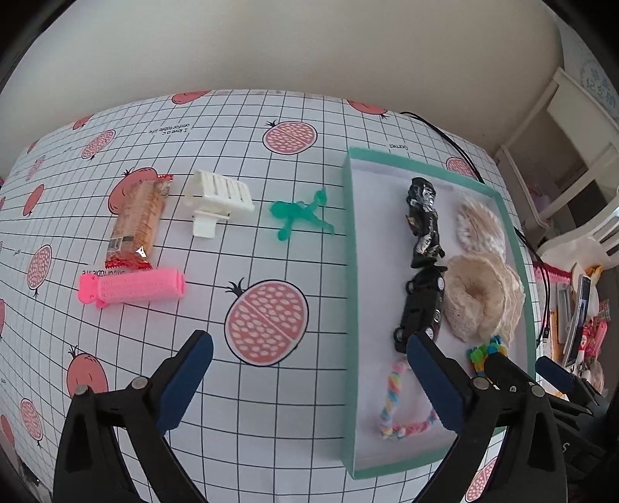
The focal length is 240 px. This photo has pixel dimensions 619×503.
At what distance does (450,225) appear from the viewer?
0.231 m

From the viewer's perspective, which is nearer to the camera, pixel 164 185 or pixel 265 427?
pixel 265 427

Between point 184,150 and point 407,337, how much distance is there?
0.302 meters

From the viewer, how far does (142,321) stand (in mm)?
162

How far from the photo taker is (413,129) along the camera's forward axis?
301 mm

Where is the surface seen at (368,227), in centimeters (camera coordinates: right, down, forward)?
(5.6, -3.6, 21.6)

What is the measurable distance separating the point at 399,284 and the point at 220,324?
15.3 cm

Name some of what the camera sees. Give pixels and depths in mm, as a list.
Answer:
- pink hair roller (132, 290): 147 mm
- checked tablecloth (271, 127): 258 mm
- green-rimmed tray (352, 271): 183 mm
- wrapped biscuit packet (137, 222): 166 mm
- white clip (219, 199): 159 mm

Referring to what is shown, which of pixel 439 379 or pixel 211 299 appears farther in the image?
pixel 211 299

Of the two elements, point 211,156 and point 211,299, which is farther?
point 211,156

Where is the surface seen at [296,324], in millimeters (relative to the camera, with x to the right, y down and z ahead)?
(-9, 45, 180)

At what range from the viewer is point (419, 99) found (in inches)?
13.24

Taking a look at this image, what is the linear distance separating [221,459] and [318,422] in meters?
0.086

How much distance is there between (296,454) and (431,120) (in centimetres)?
56.5

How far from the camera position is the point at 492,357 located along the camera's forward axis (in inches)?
4.66

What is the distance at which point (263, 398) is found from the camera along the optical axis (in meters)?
0.156

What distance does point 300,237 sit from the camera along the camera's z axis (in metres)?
0.207

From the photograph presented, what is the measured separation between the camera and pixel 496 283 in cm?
16.7
